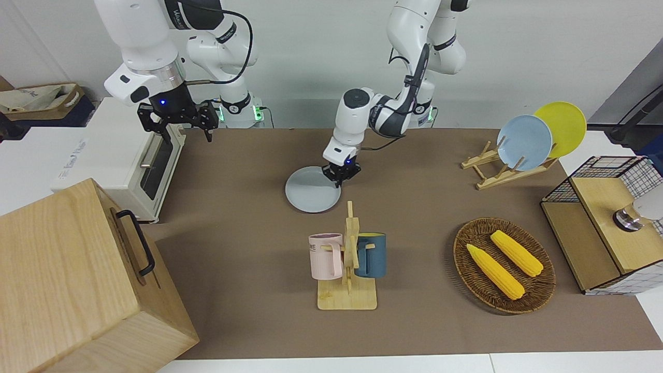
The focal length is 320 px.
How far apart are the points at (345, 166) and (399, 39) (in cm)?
37.4
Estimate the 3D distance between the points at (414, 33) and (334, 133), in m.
0.327
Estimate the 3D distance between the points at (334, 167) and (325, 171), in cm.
3.2
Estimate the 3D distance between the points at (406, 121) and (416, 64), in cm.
14.7
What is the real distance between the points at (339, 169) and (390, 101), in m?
0.257
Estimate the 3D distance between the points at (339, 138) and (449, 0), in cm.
47.5
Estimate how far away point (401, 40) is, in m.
0.817
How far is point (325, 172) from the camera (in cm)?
99.8
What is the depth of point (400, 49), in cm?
83.4
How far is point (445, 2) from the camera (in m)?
0.873
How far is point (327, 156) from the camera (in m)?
0.886
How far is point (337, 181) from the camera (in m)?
1.046
